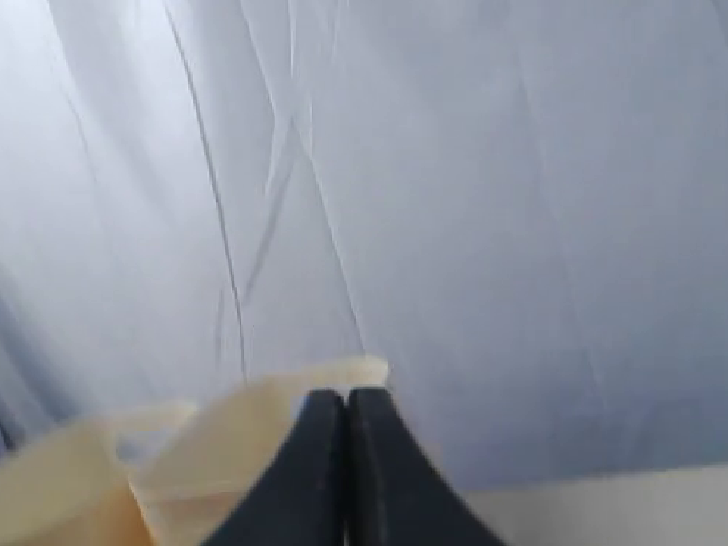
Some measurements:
Q1. Estimate how far from the lens the curtain @ x=539, y=144 is. Answer in mm. Just the number.
A1. 756

Q2. What is the distance between the camera and point x=509, y=130? Answer in mm. Just the number.
A2. 761

Q3. depth from camera for point x=696, y=317
Answer in mm. Just the number.
A3. 751

